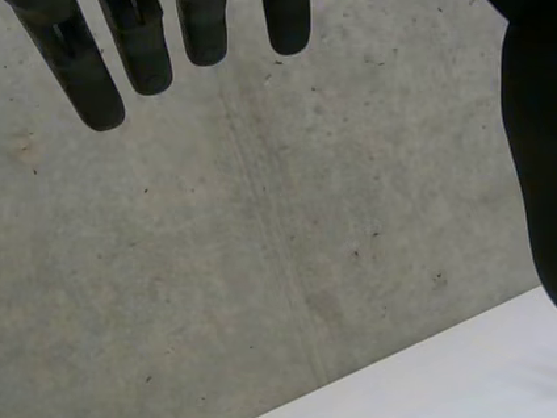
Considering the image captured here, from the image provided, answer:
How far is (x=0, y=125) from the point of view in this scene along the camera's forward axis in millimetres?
596

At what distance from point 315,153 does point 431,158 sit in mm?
177

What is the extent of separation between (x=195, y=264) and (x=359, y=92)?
32.2 cm

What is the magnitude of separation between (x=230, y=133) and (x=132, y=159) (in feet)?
0.411

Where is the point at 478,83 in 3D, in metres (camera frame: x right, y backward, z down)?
(0.300, -0.770, -0.187)

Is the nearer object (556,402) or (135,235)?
(556,402)

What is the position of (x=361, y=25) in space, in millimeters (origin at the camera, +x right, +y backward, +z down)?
(116, -723, -252)

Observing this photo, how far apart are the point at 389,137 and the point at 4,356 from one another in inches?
21.86

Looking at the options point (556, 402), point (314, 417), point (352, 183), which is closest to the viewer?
point (556, 402)

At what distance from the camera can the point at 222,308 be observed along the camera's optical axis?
651mm

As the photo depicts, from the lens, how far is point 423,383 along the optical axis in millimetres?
584

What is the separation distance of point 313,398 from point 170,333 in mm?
201

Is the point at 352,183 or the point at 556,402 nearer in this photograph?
the point at 556,402

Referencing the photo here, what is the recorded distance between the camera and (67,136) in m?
0.614

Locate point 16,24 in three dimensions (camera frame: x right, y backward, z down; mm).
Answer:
(-295, -606, -207)

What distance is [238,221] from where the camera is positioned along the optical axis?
66.3 cm

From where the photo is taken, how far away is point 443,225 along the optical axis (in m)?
0.742

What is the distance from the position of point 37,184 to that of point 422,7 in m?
0.569

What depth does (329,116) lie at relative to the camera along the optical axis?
2.306 feet

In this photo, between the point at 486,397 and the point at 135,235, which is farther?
the point at 135,235

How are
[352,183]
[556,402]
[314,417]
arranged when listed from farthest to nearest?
[352,183], [314,417], [556,402]

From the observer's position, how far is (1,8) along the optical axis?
1.979 feet

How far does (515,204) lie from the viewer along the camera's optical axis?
777mm
